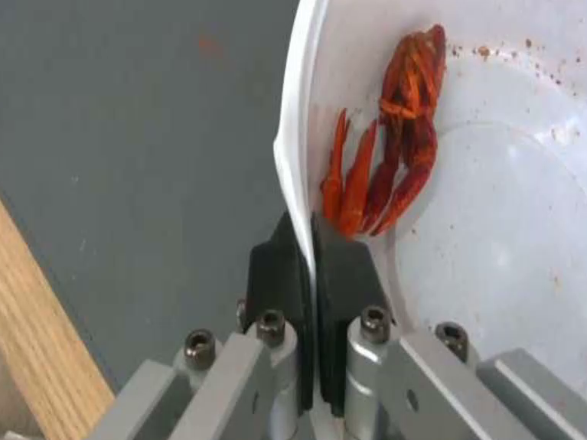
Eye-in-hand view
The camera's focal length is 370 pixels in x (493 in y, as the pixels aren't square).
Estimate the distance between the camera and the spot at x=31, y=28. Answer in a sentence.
The spot at x=31, y=28 is at a depth of 20.1 centimetres.
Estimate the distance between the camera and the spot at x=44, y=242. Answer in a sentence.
The spot at x=44, y=242 is at a depth of 18.0 centimetres.
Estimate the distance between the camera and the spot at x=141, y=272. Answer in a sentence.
The spot at x=141, y=272 is at a depth of 18.2 centimetres.
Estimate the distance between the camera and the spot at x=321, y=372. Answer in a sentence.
The spot at x=321, y=372 is at a depth of 10.2 centimetres.
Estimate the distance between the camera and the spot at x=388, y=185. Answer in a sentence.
The spot at x=388, y=185 is at a depth of 17.2 centimetres.
